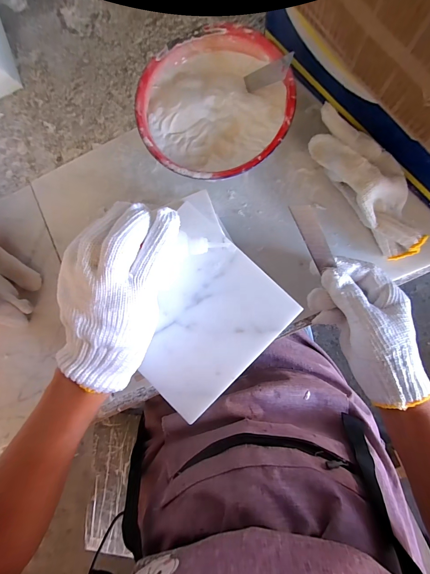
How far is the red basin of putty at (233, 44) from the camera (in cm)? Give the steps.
Edges: (134, 102), (296, 102)
True span ≈ 18.7 cm
Span in the image = 296 - 134 = 162 px
Focal length ≈ 270 px
Depth = focal length × true span / span in the image = 270 × 18.7 / 162 = 31.2 cm
